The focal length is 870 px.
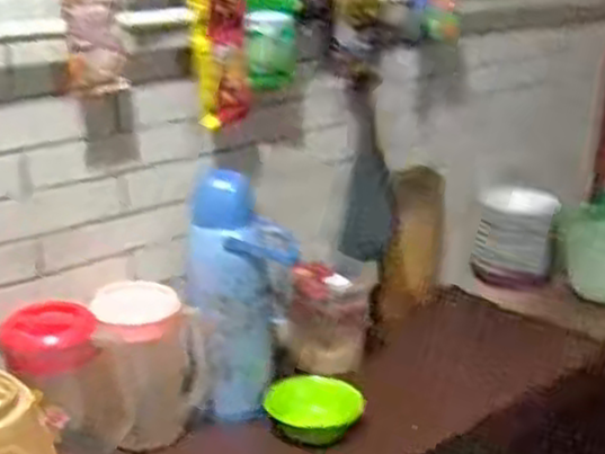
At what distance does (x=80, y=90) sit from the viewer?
115.5 centimetres

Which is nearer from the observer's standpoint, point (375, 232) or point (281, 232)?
point (281, 232)

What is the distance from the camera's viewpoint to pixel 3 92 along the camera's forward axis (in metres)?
1.13

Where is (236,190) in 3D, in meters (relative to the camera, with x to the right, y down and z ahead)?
(-0.096, -0.050, 1.280)

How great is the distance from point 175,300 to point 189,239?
9.0 centimetres

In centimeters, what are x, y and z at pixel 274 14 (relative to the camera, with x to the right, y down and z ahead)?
(-3.9, -29.6, 127.4)

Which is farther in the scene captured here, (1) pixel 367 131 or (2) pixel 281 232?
(1) pixel 367 131

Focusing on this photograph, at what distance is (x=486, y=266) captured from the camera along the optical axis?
72.01 inches

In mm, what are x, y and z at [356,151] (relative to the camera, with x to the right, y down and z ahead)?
(94, -126, 1522)

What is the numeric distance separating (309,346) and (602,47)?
1055 millimetres

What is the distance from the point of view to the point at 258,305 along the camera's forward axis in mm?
1309

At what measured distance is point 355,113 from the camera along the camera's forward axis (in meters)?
1.50

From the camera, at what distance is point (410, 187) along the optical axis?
5.292 feet

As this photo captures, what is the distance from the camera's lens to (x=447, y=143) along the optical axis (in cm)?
195.2

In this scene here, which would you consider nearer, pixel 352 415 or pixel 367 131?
pixel 352 415

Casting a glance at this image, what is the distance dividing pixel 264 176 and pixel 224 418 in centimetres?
39.3

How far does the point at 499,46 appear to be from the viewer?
1.91 m

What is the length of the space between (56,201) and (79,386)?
0.841ft

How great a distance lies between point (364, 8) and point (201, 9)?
0.34 metres

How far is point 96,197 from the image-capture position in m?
1.24

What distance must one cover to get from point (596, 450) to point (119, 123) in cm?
134.8
